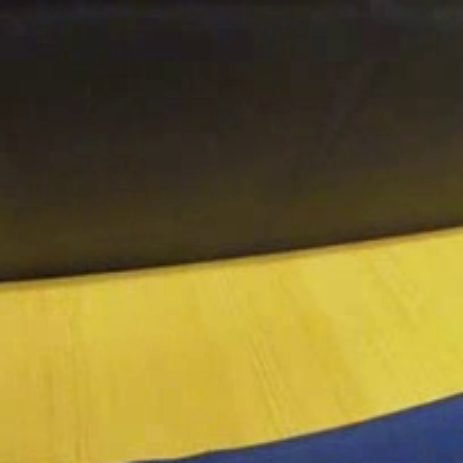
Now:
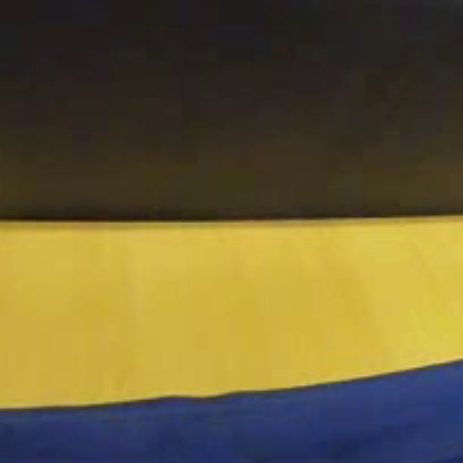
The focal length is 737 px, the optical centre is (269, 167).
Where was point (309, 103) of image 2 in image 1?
[246, 139]
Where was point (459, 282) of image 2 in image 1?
[429, 307]
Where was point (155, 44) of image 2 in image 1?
[70, 94]
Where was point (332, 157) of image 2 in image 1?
[278, 191]
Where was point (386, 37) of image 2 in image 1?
[320, 62]
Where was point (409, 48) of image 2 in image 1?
[346, 71]
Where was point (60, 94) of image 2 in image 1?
out of view
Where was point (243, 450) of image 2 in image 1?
out of view
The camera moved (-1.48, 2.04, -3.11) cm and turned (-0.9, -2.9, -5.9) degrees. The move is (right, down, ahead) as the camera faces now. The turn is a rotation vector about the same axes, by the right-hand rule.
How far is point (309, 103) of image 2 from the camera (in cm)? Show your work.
Match in image 1: (246, 139)
Lens distortion: too large to triangulate
Estimated depth ≈ 46.7 cm
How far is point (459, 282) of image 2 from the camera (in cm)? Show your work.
Match in image 1: (429, 307)
Lens distortion: too large to triangulate
Estimated depth ≈ 55.2 cm
